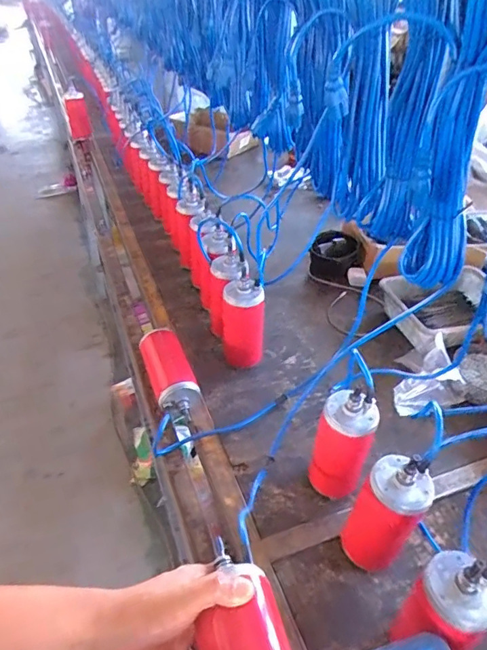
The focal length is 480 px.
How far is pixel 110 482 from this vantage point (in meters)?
1.60

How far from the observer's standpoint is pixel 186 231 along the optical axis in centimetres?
115.0

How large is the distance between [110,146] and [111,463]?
1071mm

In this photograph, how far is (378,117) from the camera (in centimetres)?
67.2

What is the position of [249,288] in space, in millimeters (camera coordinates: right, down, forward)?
(10, -66, 848)

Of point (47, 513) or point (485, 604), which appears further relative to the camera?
point (47, 513)

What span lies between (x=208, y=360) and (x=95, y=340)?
46.82 inches

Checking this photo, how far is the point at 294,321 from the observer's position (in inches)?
41.83

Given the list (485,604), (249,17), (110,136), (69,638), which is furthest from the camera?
(110,136)

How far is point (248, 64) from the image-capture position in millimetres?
898

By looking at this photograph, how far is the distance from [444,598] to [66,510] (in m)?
1.40

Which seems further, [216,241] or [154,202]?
[154,202]

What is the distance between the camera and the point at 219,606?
0.42 metres

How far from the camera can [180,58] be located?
4.779 ft

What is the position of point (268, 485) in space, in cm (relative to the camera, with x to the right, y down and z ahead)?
(3.9, 24.8, 73.6)

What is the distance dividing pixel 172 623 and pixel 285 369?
578mm

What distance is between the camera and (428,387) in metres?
0.86

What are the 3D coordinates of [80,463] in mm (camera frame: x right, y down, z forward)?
(-561, 474, 1638)

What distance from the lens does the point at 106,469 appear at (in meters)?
1.62

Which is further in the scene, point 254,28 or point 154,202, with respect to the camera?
point 154,202

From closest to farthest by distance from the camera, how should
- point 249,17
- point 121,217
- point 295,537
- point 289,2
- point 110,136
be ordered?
point 295,537
point 289,2
point 249,17
point 121,217
point 110,136

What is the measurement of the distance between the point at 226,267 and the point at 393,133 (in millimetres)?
393

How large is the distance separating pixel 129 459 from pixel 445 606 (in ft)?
4.25
